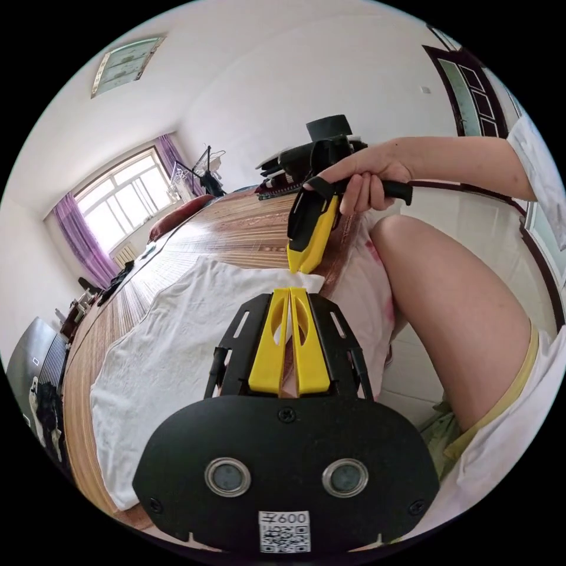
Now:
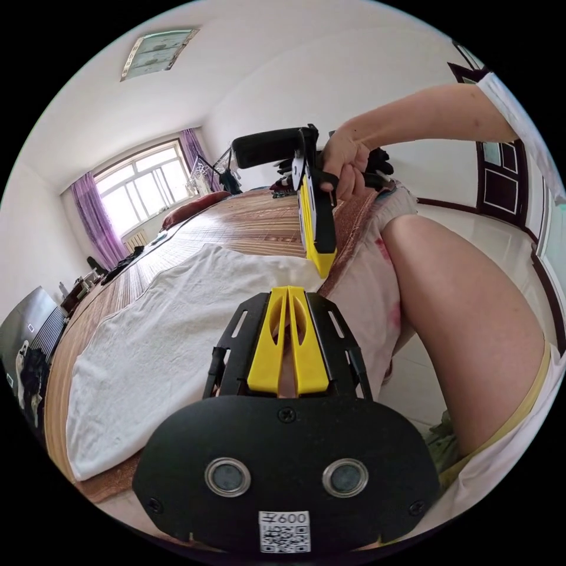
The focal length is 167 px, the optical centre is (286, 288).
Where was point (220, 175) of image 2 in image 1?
[201, 178]
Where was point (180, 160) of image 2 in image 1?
[158, 167]
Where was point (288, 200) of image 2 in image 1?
[275, 205]
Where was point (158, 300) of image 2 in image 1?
[164, 323]
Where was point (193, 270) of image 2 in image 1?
[193, 288]
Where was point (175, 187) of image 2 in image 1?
[156, 195]
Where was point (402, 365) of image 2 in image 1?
[402, 348]
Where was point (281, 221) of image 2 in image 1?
[273, 230]
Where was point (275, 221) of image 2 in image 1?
[265, 229]
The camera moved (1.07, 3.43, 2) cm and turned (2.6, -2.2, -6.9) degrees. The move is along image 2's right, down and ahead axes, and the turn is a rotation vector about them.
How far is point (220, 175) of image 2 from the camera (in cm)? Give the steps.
Match in image 1: (201, 178)
Lens distortion: too large to triangulate
Depth ≈ 236.6 cm
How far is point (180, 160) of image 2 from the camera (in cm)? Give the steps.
Match in image 1: (158, 167)
Lens distortion: too large to triangulate
Depth ≈ 289.9 cm
